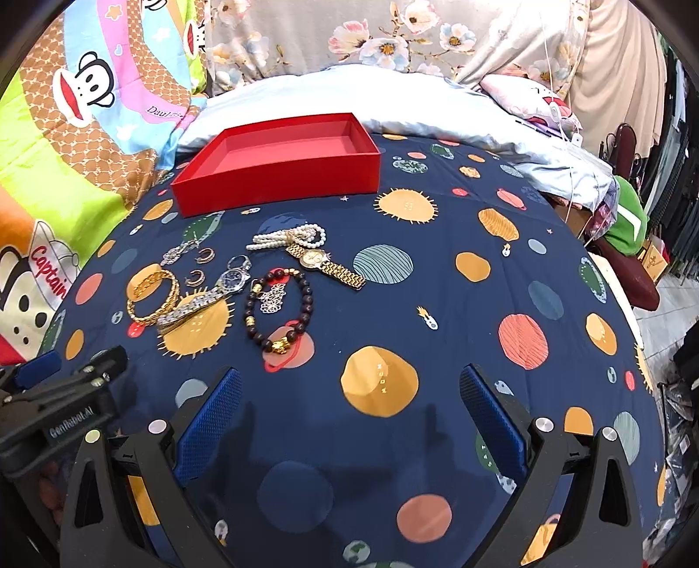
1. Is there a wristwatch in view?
Yes, a wristwatch is lying among the jewellery.
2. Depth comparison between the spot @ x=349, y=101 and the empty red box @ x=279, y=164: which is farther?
the spot @ x=349, y=101
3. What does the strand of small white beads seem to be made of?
Pearls or pearl-like beads
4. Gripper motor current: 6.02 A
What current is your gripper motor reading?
6.02 A
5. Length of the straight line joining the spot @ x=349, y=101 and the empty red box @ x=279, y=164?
about 0.460 m
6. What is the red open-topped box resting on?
The navy planet-print bedsheet
